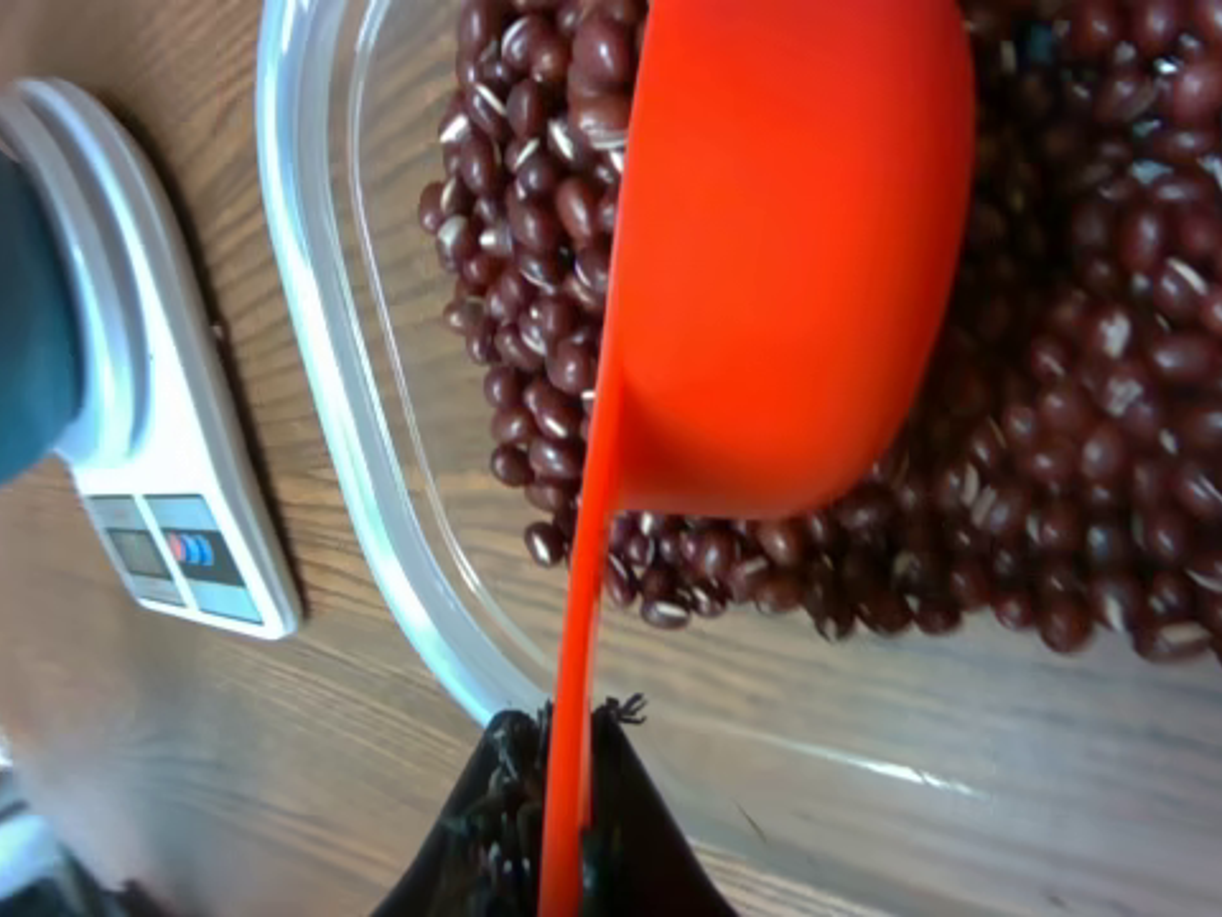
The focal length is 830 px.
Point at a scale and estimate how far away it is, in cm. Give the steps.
Location: (151, 447)
Edge pixels: (33, 79), (210, 625)
Span in the image = sqrt((210 - 33)^2 + (625 - 79)^2) = 574 px
Physical span: about 21.4 cm
Depth = focal length * physical span / span in the image = 830 * 21.4 / 574 = 30.9 cm
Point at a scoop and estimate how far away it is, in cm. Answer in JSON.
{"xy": [800, 128], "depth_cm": 8.2}
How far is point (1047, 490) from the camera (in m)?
0.098
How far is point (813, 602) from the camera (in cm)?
11.1
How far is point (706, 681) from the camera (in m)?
0.188
